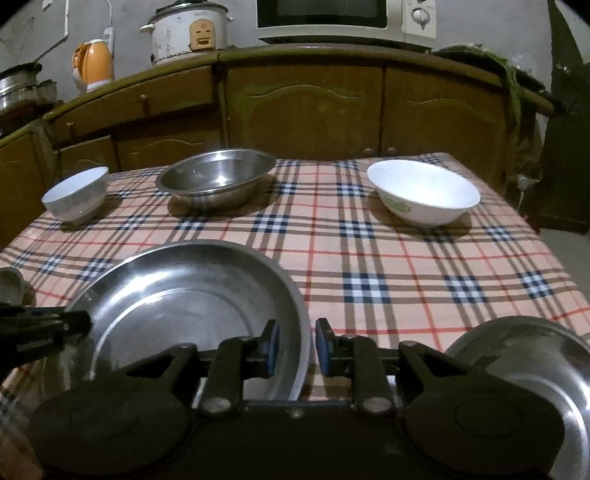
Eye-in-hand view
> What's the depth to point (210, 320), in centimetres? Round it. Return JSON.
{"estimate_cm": 20}
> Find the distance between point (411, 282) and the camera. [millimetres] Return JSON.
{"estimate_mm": 236}
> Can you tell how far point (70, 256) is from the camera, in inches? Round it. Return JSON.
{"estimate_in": 11}
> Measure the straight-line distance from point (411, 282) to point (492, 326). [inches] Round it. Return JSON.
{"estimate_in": 4}
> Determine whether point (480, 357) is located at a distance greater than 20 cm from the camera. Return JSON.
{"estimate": false}
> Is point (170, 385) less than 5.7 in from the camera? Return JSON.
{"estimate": true}
